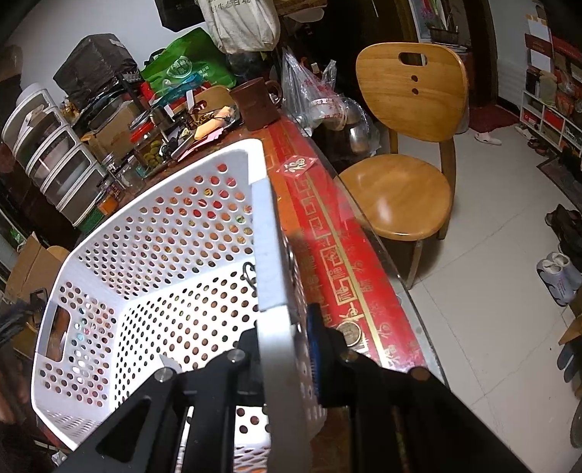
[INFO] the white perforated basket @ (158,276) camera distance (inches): 10
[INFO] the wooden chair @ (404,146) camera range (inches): 54
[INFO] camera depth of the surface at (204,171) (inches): 7
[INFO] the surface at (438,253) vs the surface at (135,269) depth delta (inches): 26
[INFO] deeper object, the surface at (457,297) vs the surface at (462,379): surface at (457,297)
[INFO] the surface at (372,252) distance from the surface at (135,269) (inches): 11
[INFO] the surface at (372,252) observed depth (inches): 9
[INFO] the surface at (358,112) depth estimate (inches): 32
